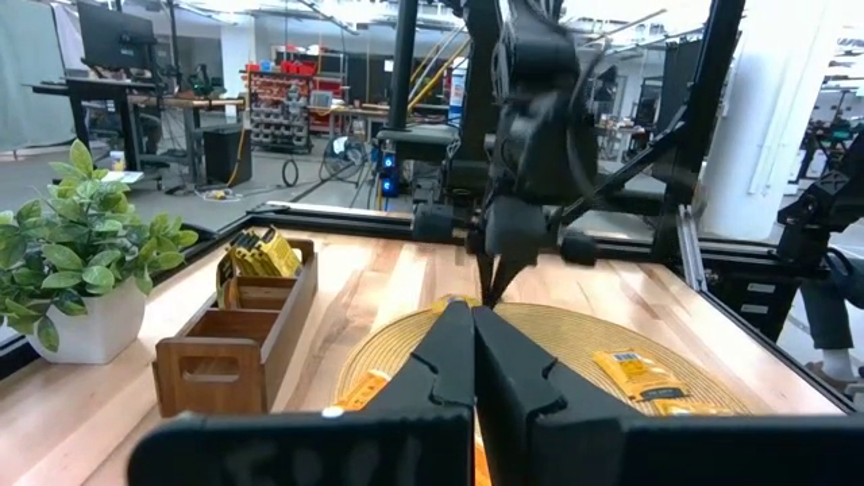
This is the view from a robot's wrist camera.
> how far to the wooden box @ x=220, y=365 from the fingertips
[m] Round it.
0.28
